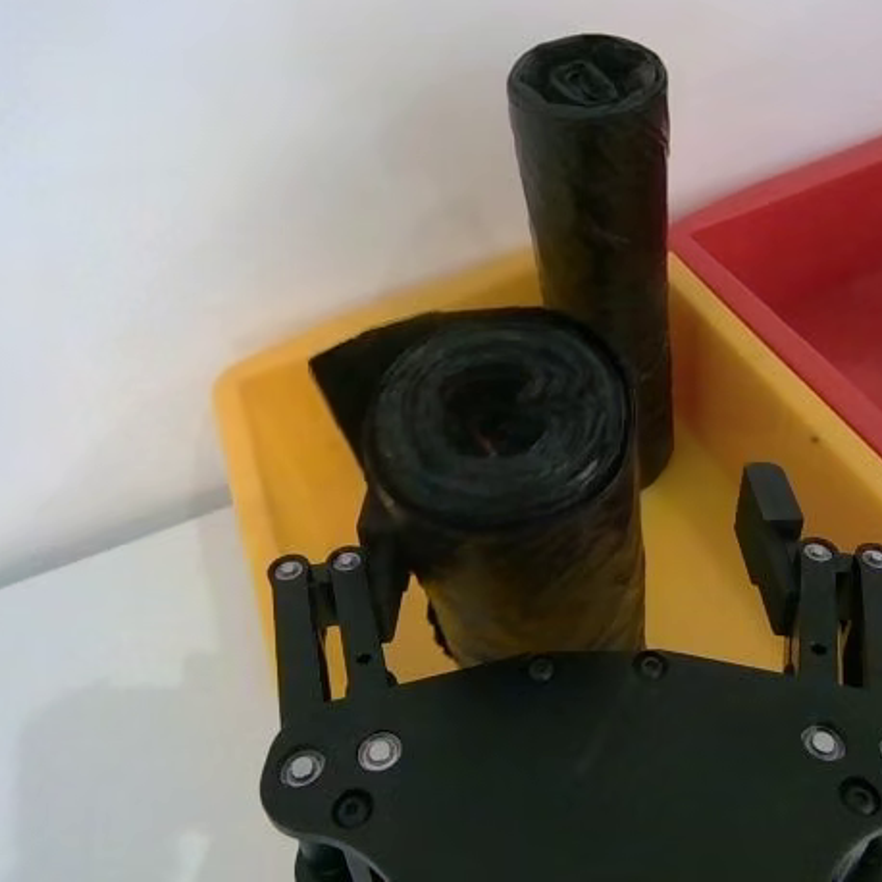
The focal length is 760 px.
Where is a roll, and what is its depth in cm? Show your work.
Location: (488, 420)
Opposite edges: (377, 496), (636, 472)
Apparent size = √((636 − 377)² + (496 − 472)²) = 260 px
Physical size ≈ 4.0 cm
Distance = focal length × physical size ÷ apparent size = 760 × 4.0 ÷ 260 = 11.7 cm
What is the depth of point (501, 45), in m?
0.25
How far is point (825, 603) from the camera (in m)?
0.14
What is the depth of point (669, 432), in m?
0.30
